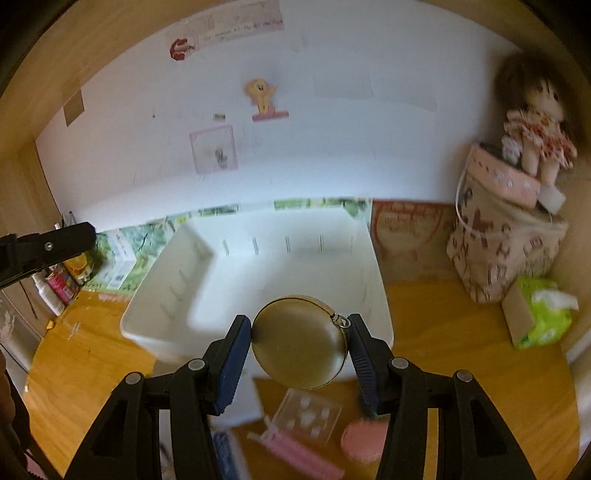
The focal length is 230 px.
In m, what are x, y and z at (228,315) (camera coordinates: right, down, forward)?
(-0.107, 0.082, 0.325)

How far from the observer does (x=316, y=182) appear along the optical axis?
0.330m

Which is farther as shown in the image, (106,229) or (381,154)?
(106,229)

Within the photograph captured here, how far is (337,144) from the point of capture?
0.288 m

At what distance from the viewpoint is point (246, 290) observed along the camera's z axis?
0.361m

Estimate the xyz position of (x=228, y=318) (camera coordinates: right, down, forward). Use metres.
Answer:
(-0.106, 0.085, 0.321)

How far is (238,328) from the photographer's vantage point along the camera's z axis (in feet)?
0.331

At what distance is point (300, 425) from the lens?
20.2cm

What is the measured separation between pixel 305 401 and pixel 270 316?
0.173 meters

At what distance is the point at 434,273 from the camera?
1.125 feet

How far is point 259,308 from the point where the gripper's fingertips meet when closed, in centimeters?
21.4

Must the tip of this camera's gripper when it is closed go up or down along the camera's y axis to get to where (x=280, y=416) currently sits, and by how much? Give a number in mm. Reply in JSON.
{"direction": "down", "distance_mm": 135}

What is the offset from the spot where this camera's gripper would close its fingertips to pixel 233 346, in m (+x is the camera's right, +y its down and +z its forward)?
(-0.029, -0.001, -0.041)

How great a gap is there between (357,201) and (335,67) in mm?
207

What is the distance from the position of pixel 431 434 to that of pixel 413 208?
336mm

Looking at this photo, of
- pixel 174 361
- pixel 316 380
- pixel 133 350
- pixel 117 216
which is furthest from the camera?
pixel 117 216

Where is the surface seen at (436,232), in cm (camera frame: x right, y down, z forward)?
(25.6, -5.4, 37.1)

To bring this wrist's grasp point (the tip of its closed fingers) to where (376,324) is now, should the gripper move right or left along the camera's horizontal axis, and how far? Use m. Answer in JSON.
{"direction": "right", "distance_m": 0.080}

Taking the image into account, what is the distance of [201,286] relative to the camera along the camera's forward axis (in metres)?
0.374

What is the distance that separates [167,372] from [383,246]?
40.0 cm

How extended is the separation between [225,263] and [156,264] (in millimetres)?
138

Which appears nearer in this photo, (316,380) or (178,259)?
(316,380)

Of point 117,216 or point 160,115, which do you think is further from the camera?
point 117,216

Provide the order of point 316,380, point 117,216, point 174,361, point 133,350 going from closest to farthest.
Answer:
1. point 316,380
2. point 174,361
3. point 133,350
4. point 117,216

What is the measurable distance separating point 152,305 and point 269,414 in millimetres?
222

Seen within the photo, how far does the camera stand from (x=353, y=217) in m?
0.359

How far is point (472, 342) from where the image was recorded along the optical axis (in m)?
0.240
